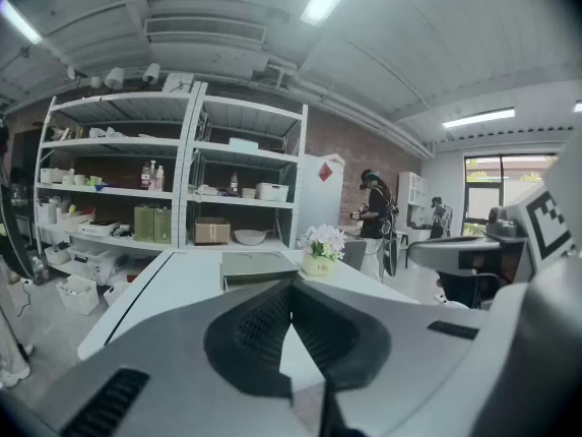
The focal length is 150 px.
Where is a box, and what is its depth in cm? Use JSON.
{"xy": [209, 230], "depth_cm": 114.3}
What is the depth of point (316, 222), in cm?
151.8
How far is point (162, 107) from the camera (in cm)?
107.1
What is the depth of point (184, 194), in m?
1.057
